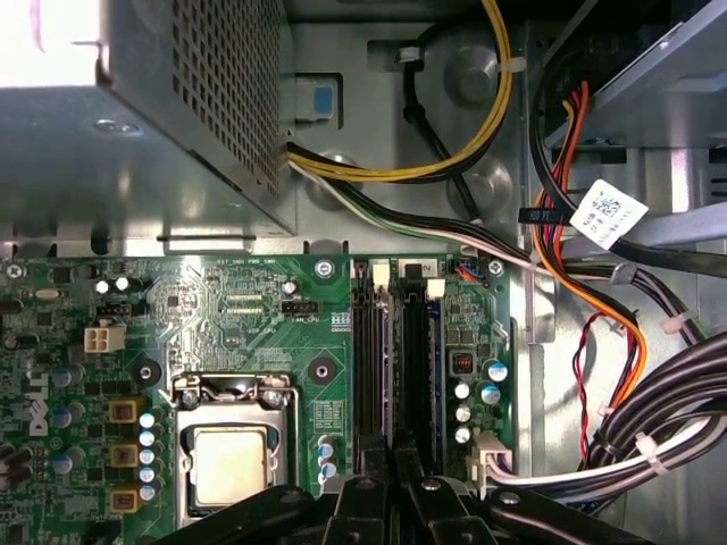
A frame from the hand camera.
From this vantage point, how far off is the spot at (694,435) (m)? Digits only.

0.122

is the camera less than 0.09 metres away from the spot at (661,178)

no

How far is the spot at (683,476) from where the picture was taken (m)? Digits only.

0.205

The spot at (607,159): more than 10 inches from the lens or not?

no

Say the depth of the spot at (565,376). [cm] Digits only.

20.3

